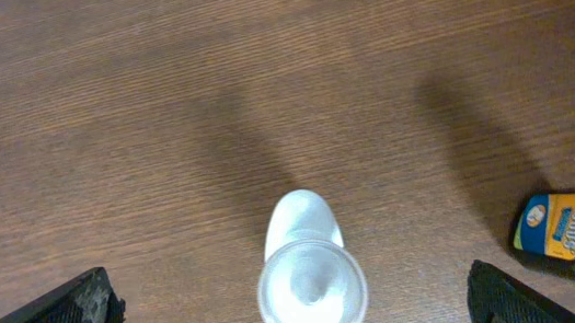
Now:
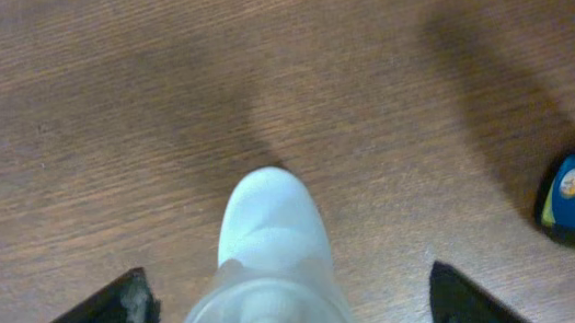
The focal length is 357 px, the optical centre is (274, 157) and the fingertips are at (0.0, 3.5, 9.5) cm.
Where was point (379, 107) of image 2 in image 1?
[382, 150]
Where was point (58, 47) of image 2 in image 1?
[130, 91]
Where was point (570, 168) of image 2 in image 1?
[533, 205]
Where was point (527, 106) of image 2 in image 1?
[502, 155]
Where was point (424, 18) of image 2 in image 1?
[419, 82]
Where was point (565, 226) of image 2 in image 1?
[529, 251]
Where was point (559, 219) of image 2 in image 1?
[525, 246]
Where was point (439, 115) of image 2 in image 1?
[431, 159]
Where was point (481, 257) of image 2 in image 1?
[464, 277]
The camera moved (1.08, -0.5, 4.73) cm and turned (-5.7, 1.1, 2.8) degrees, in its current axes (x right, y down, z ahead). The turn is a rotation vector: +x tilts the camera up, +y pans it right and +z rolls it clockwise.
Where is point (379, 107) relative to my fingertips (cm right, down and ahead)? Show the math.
In image 1: (382, 150)
Lens distortion: small
Without the rotation = (382, 150) rotated by (5.7, -1.1, -2.8) degrees = (374, 109)
Disparity in x = 374 − 379 = -5 px, too small to triangulate
Depth by eye ≈ 18.9 cm
Right of the camera = (x − centre x) × depth / focal length = (379 − 274) × 18.9 / 357 = 5.6 cm
Down from the camera = (y − centre y) × depth / focal length = (107 − 157) × 18.9 / 357 = -2.6 cm
From the fingertips = (right, down, depth) − fingertips = (5.6, -2.6, 18.9) − (0.0, 3.5, 9.5) = (5.6, -6.1, 9.4) cm
Between the fingers? no
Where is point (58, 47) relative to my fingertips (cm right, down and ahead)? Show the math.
In image 1: (130, 91)
Lens distortion: small
Without the rotation = (130, 91) rotated by (5.7, -1.1, -2.8) degrees = (115, 60)
Disparity in x = 115 − 58 = 57 px
Pixels from centre = 115 − 274 = -159 px
Depth = (focal length × move right − pixels from centre × move ahead) / disparity = (357 × 1.08 − (-159) × 4.73) / 57 = (385.56 − (-752.07)) / 57 = 1137.63 / 57 = 20.0 cm
Right of the camera ≈ -12.3 cm
Down from the camera ≈ -6.3 cm
From the fingertips = (right, down, depth) − fingertips = (-12.3, -6.3, 20.0) − (0.0, 3.5, 9.5) = (-12.3, -9.8, 10.5) cm
Between the fingers? no
